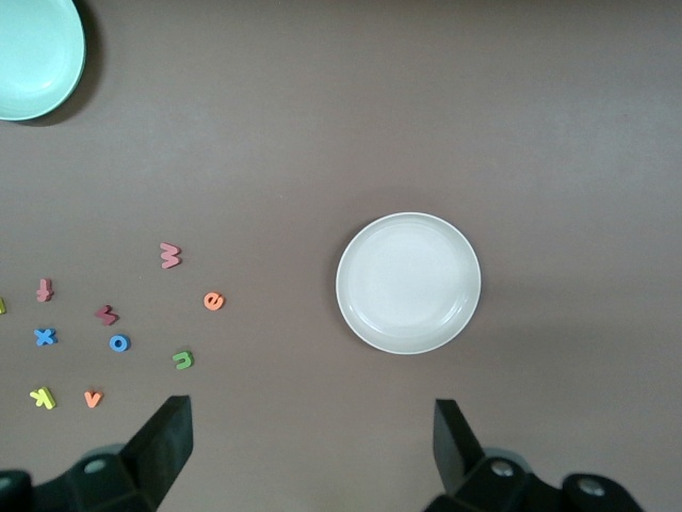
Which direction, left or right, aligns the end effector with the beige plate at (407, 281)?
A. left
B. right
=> B
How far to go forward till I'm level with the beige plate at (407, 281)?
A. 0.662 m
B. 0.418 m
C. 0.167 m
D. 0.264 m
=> B
